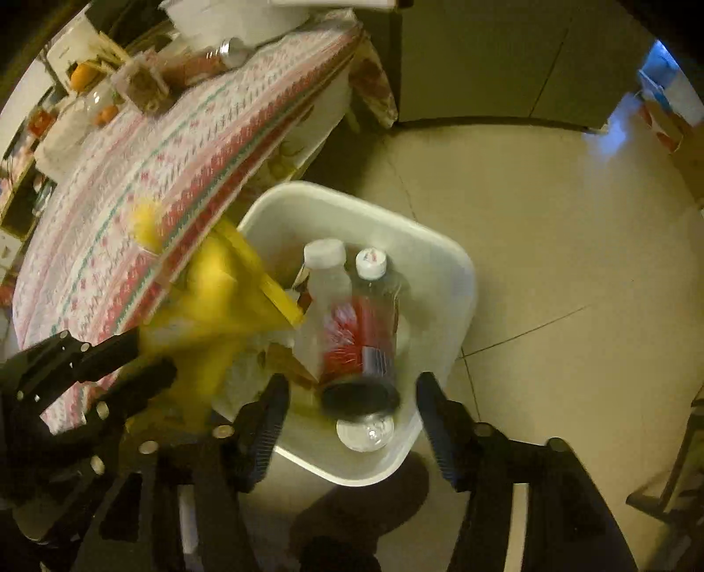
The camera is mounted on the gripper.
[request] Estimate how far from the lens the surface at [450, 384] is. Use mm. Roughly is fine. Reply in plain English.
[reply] The distance from the camera to the surface at [450, 384] comes out to 453 mm.
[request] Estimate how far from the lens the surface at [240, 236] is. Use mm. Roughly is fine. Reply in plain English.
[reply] The distance from the camera to the surface at [240, 236] comes out to 231 mm.
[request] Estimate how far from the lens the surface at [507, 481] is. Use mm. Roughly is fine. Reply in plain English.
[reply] The distance from the camera to the surface at [507, 481] comes out to 51 mm.
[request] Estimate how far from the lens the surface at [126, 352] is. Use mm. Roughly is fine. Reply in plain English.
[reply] The distance from the camera to the surface at [126, 352] comes out to 114 mm.
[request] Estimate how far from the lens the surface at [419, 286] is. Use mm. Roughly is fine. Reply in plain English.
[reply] The distance from the camera to the surface at [419, 286] comes out to 268 mm.
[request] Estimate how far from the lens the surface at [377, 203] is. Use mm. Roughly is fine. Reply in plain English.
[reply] The distance from the camera to the surface at [377, 203] comes out to 519 mm.
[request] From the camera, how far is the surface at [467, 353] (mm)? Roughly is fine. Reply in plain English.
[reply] Measured from the camera, the surface at [467, 353] is 457 mm away.
